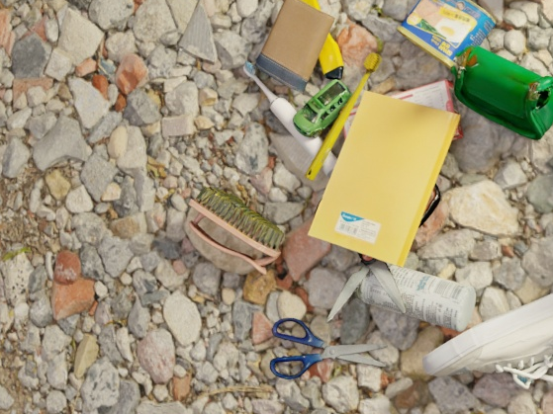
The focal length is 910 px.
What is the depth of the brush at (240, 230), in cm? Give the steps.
Edges: (189, 201), (272, 262)
Physical span across the line of sight ≈ 14.2 cm
Span in pixels = sqrt((272 - 189)^2 + (262 - 201)^2) = 103 px
Depth = focal length * physical span / span in pixels = 910 * 14.2 / 103 = 125.5 cm
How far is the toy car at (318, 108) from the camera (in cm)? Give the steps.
Edges: (347, 86), (300, 133)
Physical span across the line of sight ≈ 9.0 cm
Span in pixels = sqrt((347 - 300)^2 + (133 - 86)^2) = 66 px
Depth = focal length * physical span / span in pixels = 910 * 9.0 / 66 = 124.1 cm
